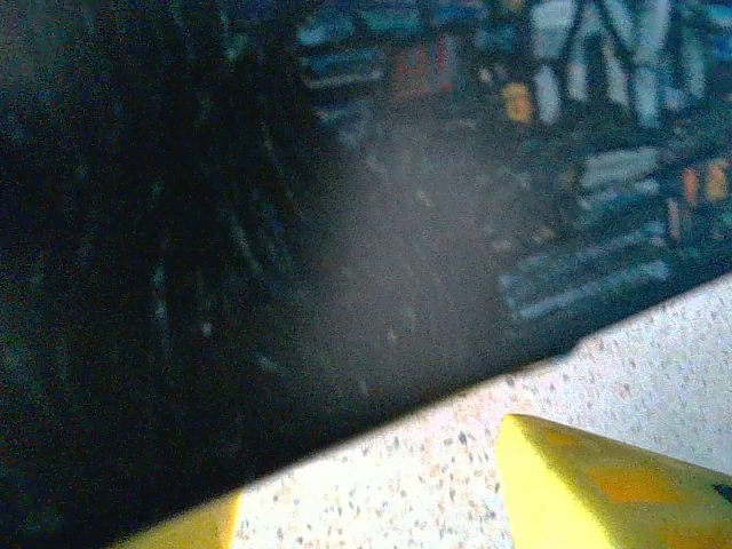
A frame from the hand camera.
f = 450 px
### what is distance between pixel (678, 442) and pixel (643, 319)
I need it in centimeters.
around 7.3 centimeters

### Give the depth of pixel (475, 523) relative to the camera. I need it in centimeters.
around 16.8 centimeters

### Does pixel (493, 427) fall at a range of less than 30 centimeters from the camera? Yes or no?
yes

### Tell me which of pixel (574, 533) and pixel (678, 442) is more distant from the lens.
pixel (678, 442)

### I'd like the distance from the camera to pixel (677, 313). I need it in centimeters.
around 19.1 centimeters

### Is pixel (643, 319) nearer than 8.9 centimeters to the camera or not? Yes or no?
no

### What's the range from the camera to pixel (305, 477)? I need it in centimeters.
around 13.7 centimeters

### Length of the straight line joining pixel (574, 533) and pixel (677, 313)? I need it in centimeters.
around 16.9 centimeters

